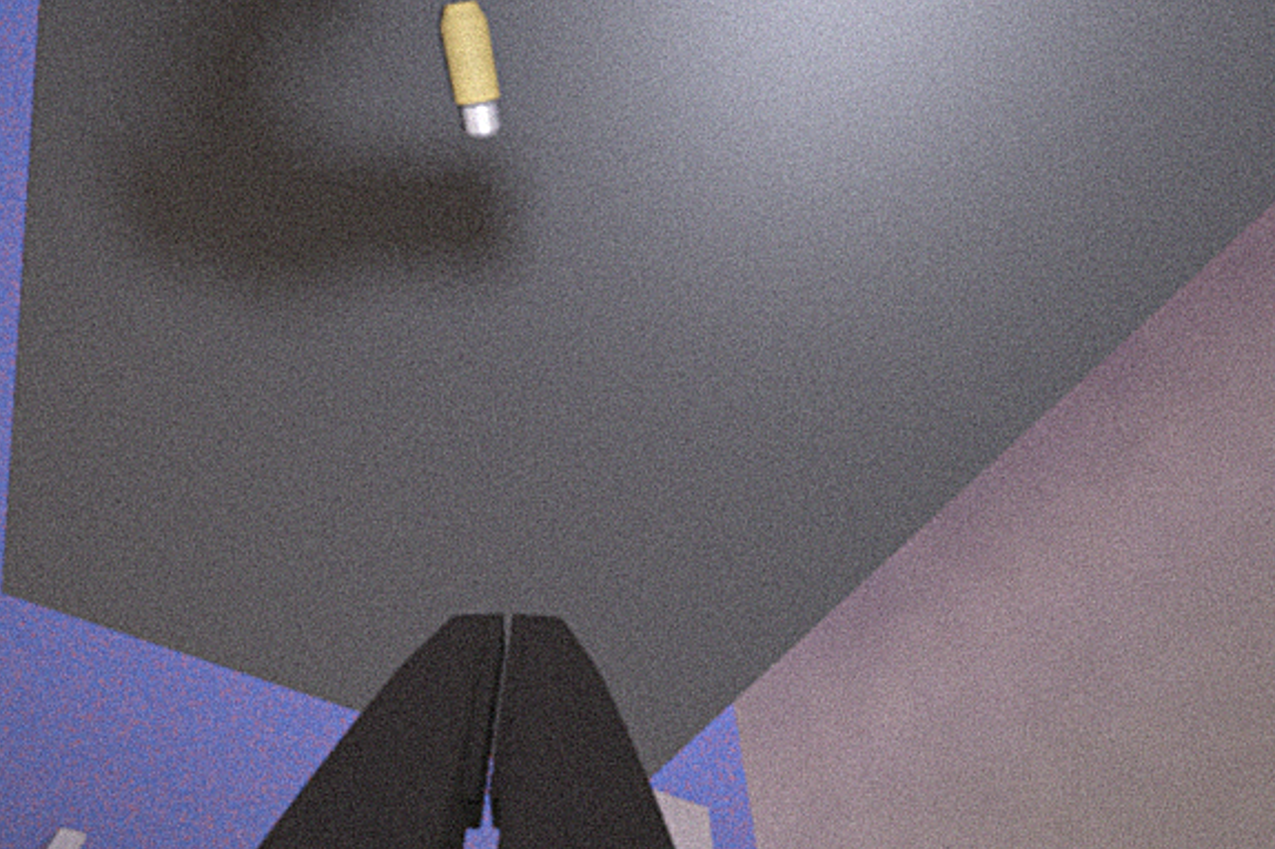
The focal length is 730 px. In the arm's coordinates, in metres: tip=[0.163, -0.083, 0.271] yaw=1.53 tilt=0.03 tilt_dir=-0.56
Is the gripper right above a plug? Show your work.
Plug: pixel (471, 67)
Spot straight below the gripper: (581, 149)
Gap right in the picture ~ -0.045 m
Gap up in the picture ~ 0.033 m
Picture right, in the arm's axes = (cos(yaw), sin(yaw)) = (cos(1.53), sin(1.53)) = (0.041, 0.999)
Picture up, in the arm's axes = (-sin(yaw), cos(yaw)) = (-0.999, 0.041)
Move = gap right * picture right + gap up * picture up = -0.045 * (0.041, 0.999) + 0.033 * (-0.999, 0.041) = (-0.035, -0.044) m
Target = tip + move = (0.163, -0.083) + (-0.035, -0.044) = (0.128, -0.127) m
Length of the move = sqrt((-0.035)**2 + (-0.044)**2) = 0.056 m
Lined up (within 0.02 m)? 0.056 >= 0.02, so no
